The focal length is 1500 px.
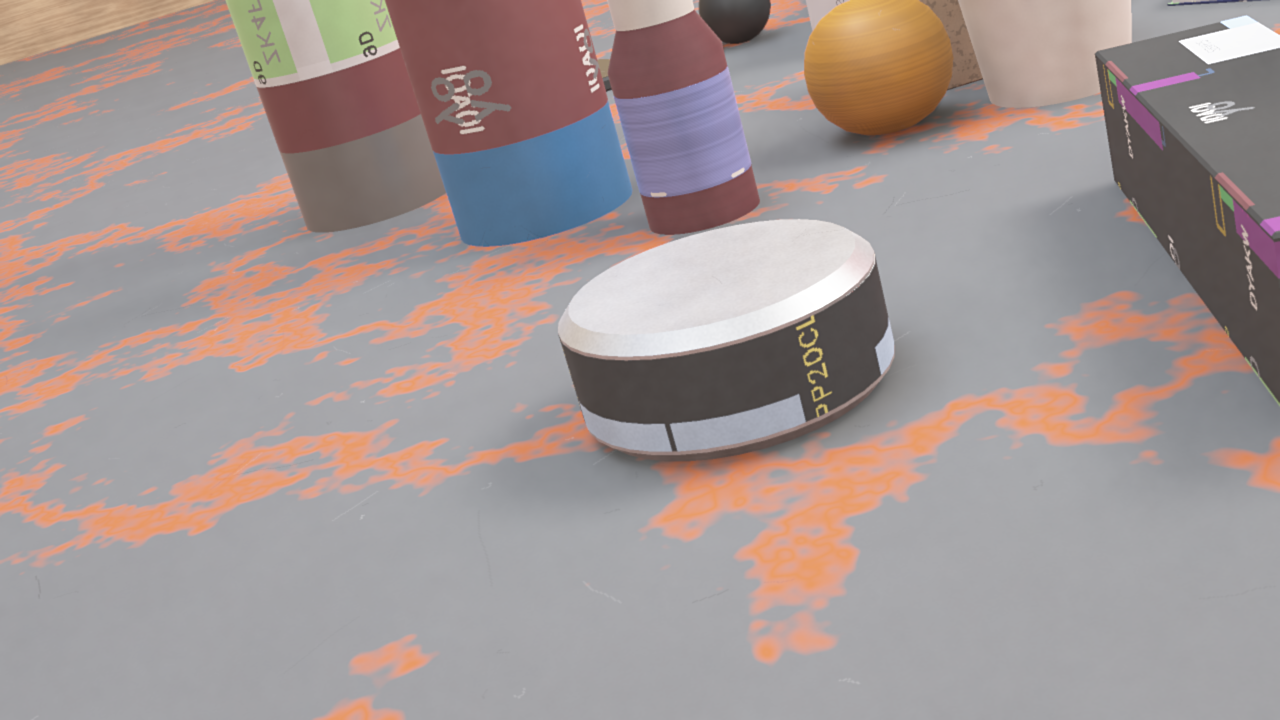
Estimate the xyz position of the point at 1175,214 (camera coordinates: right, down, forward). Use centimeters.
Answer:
(14.0, -3.8, 39.2)

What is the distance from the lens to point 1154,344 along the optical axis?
0.366 metres

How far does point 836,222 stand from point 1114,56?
110 millimetres

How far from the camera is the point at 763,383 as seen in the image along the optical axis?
35.9cm

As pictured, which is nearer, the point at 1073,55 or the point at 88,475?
the point at 88,475

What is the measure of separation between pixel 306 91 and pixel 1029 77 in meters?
0.321

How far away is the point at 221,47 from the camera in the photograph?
1.779 m

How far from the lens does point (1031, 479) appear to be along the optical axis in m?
0.321

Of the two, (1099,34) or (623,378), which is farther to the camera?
(1099,34)

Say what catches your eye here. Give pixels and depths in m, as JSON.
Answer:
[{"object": "bottle", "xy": [679, 117], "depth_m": 0.541}]

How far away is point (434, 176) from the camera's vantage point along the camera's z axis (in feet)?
2.367

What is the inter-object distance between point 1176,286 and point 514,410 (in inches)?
7.30

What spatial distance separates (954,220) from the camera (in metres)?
0.492

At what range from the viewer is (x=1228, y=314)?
352 mm

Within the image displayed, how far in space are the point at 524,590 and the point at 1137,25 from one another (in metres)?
0.469

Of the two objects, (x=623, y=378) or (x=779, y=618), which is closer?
(x=779, y=618)

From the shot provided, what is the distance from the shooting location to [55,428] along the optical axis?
21.23 inches

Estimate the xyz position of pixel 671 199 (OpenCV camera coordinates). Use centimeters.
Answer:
(1.2, -5.9, 55.5)
